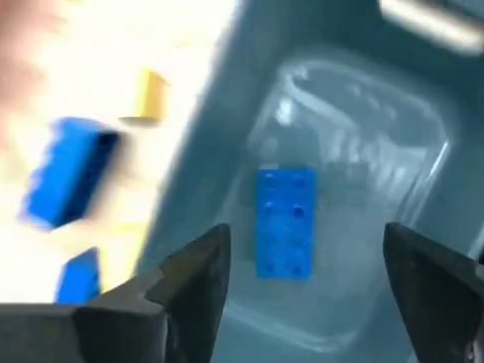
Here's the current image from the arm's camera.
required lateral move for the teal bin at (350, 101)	right
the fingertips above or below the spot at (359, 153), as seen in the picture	below
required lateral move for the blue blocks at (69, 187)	left
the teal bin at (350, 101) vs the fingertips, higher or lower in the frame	higher
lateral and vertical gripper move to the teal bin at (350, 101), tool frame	right: 3.6 cm, then up: 3.3 cm
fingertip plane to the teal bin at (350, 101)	10.6 cm
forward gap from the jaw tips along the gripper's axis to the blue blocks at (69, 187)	7.3 cm
